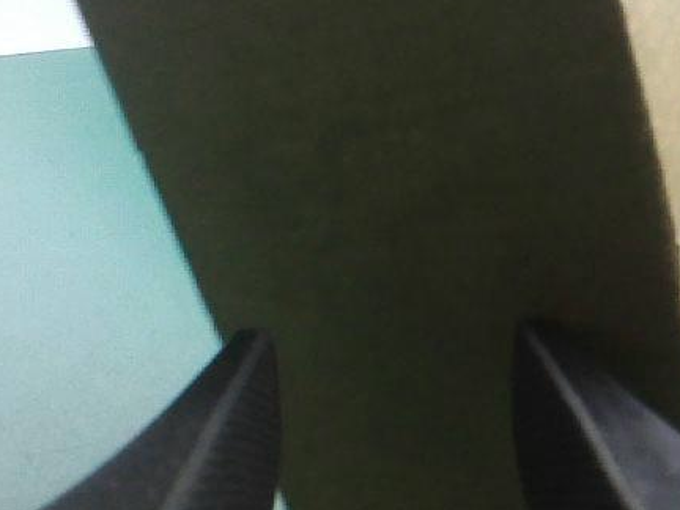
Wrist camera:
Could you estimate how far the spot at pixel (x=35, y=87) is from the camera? 709 millimetres
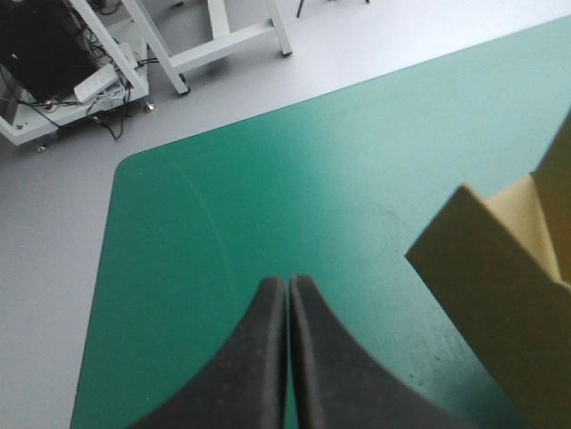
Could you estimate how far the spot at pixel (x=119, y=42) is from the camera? 2396 millimetres
